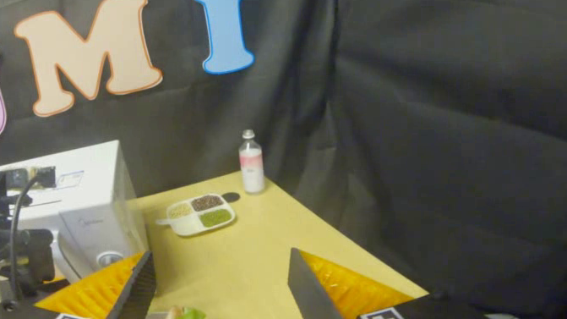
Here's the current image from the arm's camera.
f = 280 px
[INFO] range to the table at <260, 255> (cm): 50.5
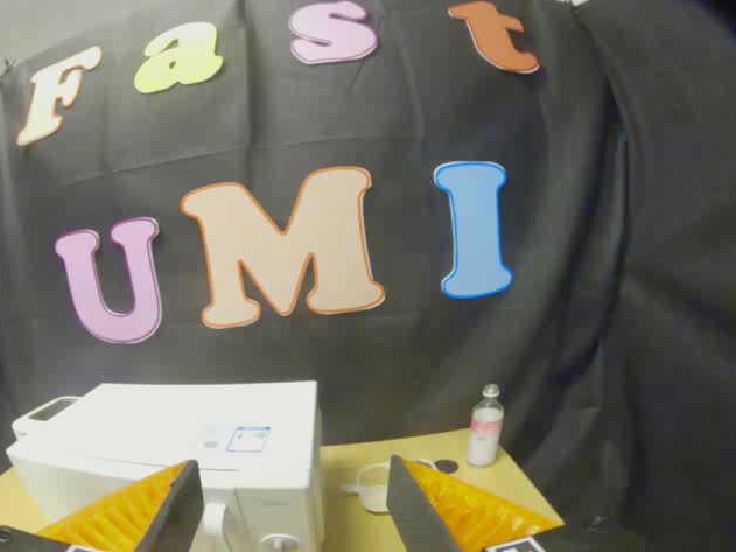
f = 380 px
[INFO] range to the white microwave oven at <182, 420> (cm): 41.9
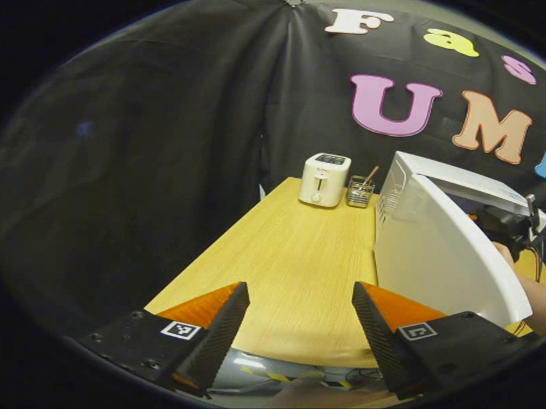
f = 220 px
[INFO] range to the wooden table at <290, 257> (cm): 41.3
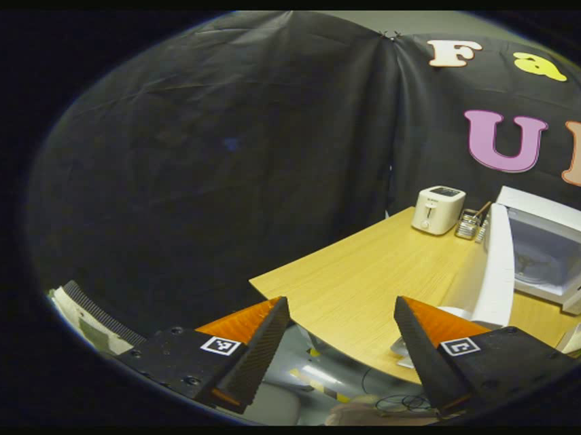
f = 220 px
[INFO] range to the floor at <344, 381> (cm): 56.1
